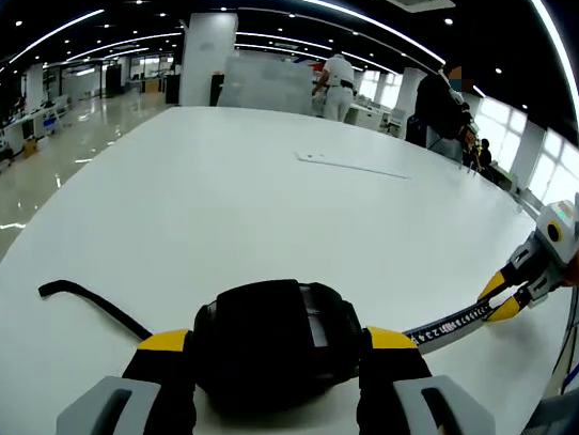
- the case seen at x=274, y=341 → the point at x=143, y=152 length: 46.0 cm
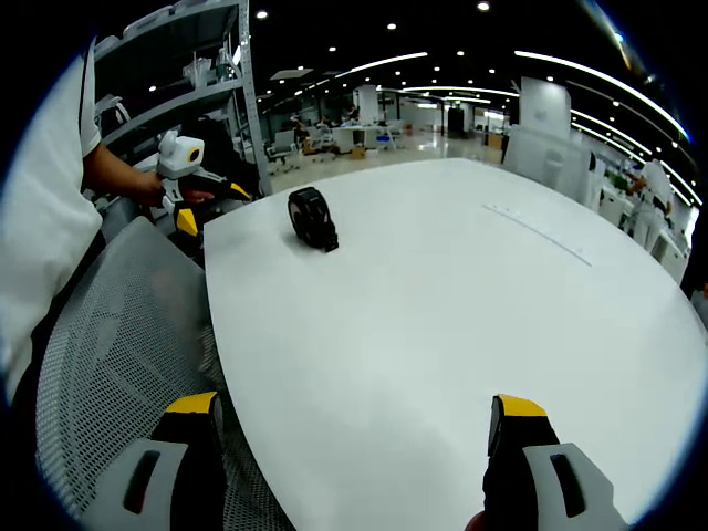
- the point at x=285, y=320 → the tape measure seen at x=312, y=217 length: 16.9 cm
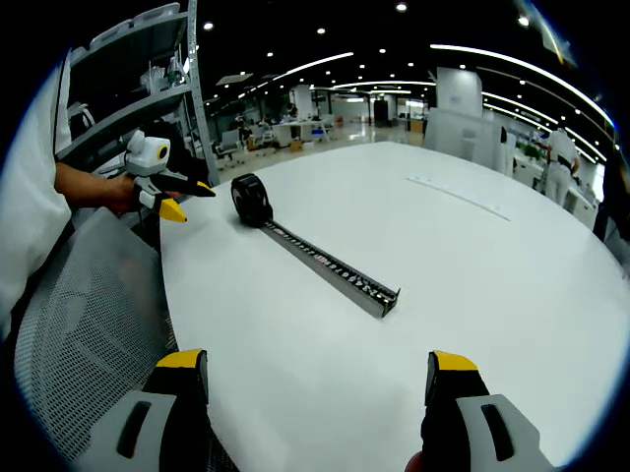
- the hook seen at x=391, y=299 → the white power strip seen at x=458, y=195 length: 33.5 cm
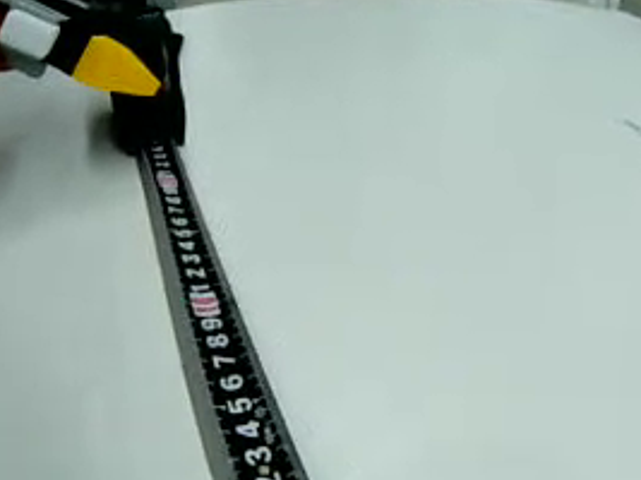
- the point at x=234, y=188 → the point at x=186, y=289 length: 8.8 cm
